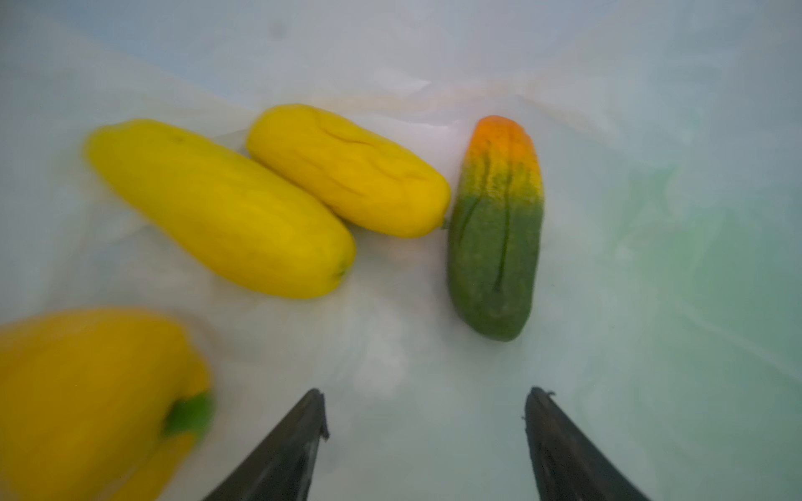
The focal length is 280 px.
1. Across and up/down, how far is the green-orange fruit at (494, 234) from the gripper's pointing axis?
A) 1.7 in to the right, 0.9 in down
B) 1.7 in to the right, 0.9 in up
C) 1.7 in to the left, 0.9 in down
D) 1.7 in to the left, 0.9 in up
B
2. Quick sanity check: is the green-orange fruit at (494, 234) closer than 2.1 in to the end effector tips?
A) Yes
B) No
B
